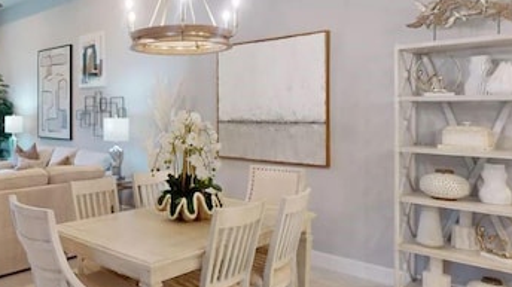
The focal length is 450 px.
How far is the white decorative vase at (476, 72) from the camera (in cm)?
313.2
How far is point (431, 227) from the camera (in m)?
3.337
